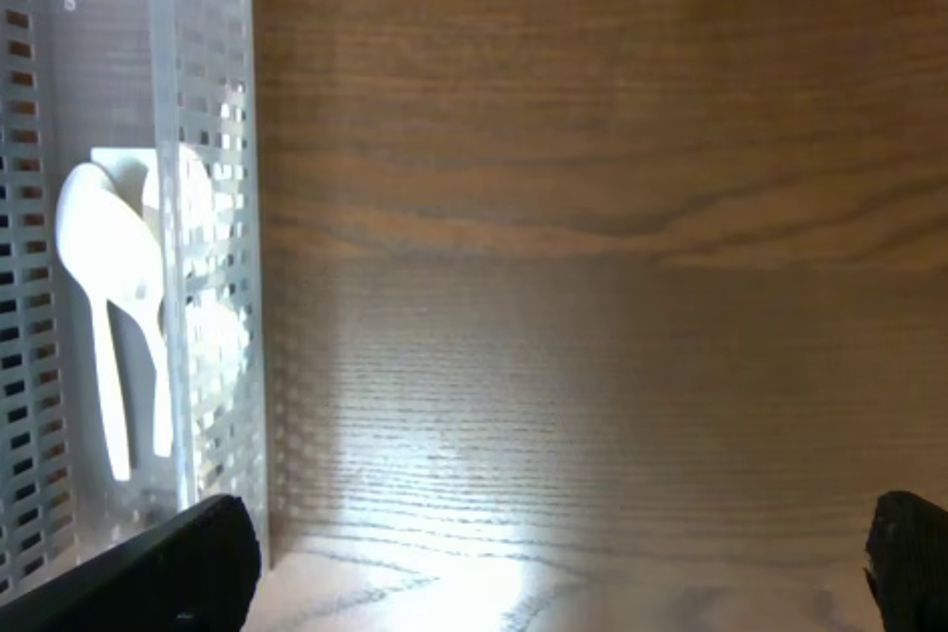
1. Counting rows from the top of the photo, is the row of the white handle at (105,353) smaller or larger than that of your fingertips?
smaller
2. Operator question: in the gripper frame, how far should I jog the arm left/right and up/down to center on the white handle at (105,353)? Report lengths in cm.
left by 23.5 and down by 9.3
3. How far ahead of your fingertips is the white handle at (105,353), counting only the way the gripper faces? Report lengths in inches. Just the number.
8.9
